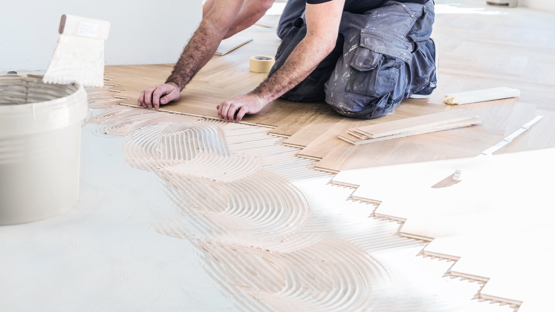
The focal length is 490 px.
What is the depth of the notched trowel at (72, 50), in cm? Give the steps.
Edge pixels: (72, 15), (65, 84)
Physical span ~ 17.3 cm
Span in the image = sqrt((72 - 65)**2 + (84 - 15)**2) = 69 px
Distance = focal length * physical span / span in the image = 490 * 17.3 / 69 = 122.9 cm
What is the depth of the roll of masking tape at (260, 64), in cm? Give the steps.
Edge pixels: (249, 63), (274, 63)
Physical span ~ 14.3 cm
Span in the image = 274 - 249 = 25 px
Distance = focal length * physical span / span in the image = 490 * 14.3 / 25 = 280.3 cm
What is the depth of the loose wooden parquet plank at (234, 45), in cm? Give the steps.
Edge pixels: (215, 54), (249, 37)
Physical span ~ 26.5 cm
Span in the image = sqrt((249 - 215)**2 + (54 - 37)**2) = 38 px
Distance = focal length * physical span / span in the image = 490 * 26.5 / 38 = 341.7 cm
